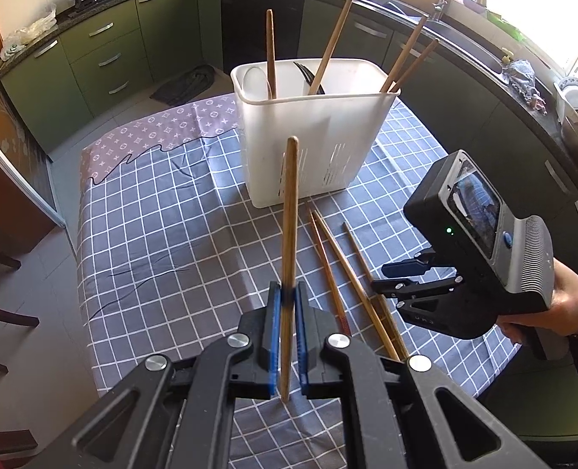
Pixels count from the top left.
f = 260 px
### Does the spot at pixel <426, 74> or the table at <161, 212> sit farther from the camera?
the spot at pixel <426, 74>

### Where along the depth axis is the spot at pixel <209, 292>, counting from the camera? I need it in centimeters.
~26.0 cm

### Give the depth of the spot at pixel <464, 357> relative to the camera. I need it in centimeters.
~24.7 cm

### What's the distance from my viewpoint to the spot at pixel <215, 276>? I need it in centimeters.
~26.8 cm

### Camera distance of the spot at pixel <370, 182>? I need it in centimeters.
~34.4 cm

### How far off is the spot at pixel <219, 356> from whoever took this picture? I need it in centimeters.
~7.2 cm

